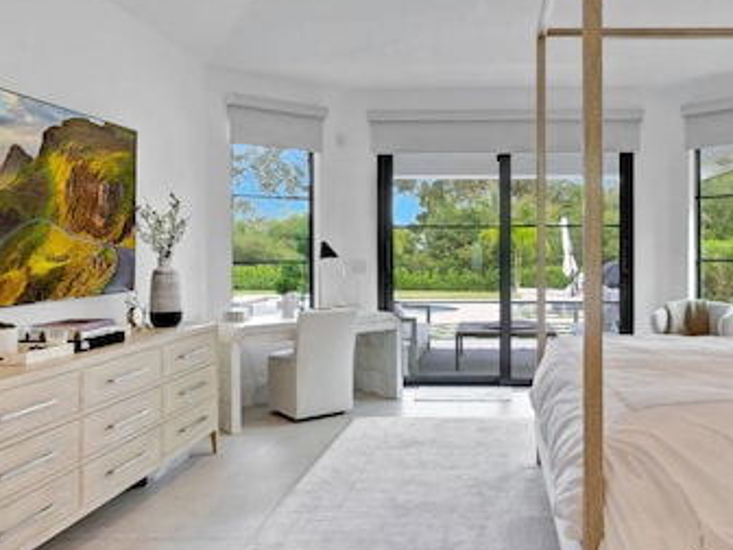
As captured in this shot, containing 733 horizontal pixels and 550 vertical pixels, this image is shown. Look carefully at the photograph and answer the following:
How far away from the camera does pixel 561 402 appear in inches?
93.7

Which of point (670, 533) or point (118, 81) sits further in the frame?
point (118, 81)

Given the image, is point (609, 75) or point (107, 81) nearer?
point (107, 81)

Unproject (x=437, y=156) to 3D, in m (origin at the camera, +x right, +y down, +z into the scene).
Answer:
(0.62, -1.02, 5.70)

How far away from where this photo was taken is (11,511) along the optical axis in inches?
104

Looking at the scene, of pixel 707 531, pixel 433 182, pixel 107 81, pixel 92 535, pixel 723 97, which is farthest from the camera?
pixel 433 182

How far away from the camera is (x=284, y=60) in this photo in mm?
5029

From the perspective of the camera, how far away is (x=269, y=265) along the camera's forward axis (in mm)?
5624

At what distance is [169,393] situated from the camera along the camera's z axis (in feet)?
12.1

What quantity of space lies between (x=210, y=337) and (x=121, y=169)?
1038 millimetres

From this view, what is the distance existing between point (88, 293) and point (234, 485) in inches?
47.5

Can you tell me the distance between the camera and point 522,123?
5389 mm

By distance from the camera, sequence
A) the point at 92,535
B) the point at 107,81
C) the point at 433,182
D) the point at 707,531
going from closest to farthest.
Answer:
the point at 707,531 → the point at 92,535 → the point at 107,81 → the point at 433,182

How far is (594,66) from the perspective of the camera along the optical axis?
63.8 inches

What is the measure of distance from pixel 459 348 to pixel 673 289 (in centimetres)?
187

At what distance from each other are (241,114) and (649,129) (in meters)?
3.26

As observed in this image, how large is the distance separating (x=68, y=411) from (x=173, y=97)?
2434mm

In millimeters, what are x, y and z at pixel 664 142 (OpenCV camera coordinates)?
(2467, -1092, 5223)

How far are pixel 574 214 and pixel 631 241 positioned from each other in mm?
523

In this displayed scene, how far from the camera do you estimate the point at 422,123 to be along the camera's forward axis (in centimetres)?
560

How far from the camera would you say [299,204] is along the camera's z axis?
576 cm

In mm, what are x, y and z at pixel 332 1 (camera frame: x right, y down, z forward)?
(-214, -1856, 4566)

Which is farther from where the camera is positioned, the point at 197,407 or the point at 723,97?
the point at 723,97
